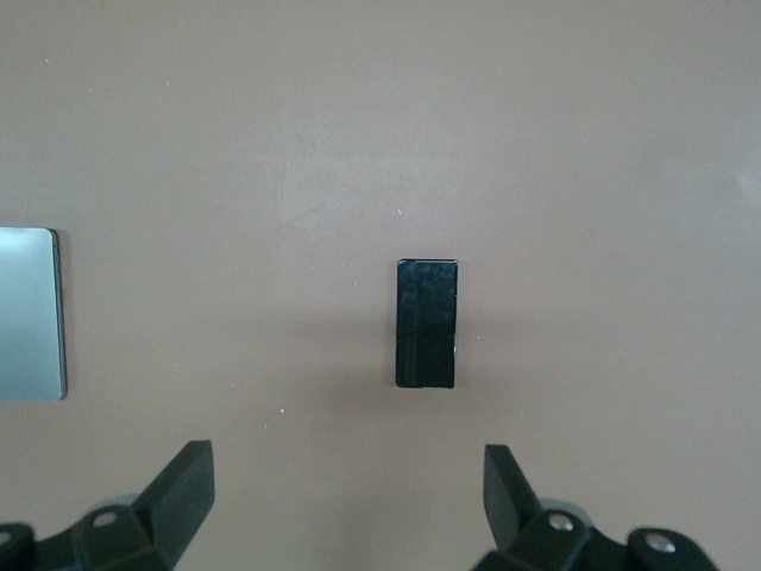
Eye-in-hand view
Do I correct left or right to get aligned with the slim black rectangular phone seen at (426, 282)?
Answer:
right
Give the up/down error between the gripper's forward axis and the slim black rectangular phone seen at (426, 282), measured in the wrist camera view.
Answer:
2.1 cm up
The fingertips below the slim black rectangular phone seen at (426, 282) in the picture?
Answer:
yes
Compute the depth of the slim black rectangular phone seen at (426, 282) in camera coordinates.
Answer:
54.6 cm
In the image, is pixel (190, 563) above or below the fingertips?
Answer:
below
